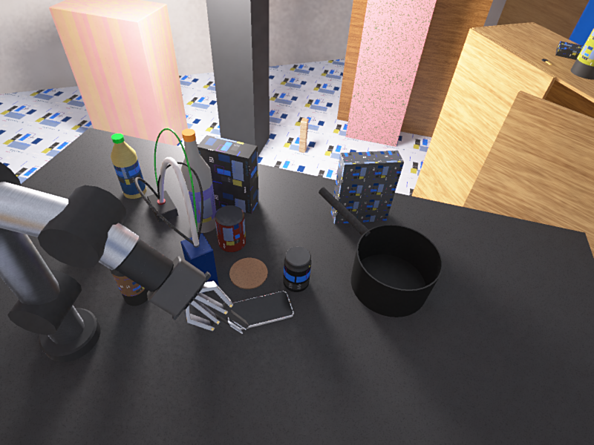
I need the actual distance from the bottle at pixel (204, 179) to the coaster at pixel (248, 273), not the on-screen one.
Answer: About 259 millimetres.
Looking at this photo, what's the depth of the coaster at pixel (248, 273)?
Answer: About 994 millimetres.
Tell me the distance between the camera and the jar at pixel (297, 268).
Answer: About 896 millimetres.
What depth would a depth sensor at the camera report for the point at (327, 420)?
Answer: About 762 millimetres.
Distance from camera to the point at (274, 199): does it exceed 2000 millimetres? Return a boolean.
Answer: False
